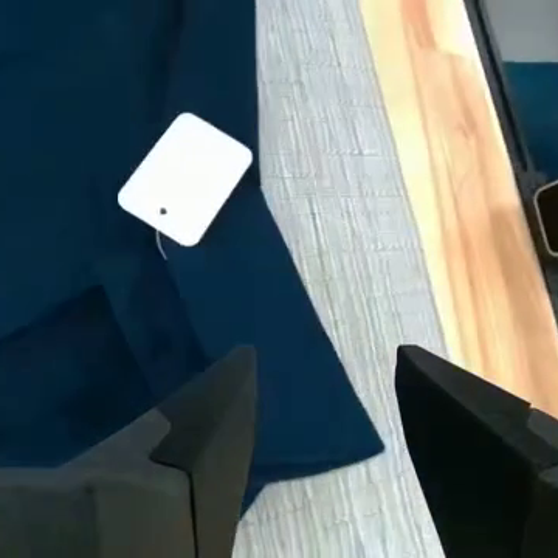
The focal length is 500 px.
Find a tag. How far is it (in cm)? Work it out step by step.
Position in the image: (185, 175)
Endpoints: (146, 156), (218, 211)
Size in pixels = √((218 − 146)² + (211 − 156)²) = 91 px
True size ≈ 3.7 cm
Distance = focal length × true size ÷ size in pixels = 500 × 3.7 ÷ 91 = 20.3 cm
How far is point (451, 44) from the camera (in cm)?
33.1
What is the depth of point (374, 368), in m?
0.246
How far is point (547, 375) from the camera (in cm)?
28.9
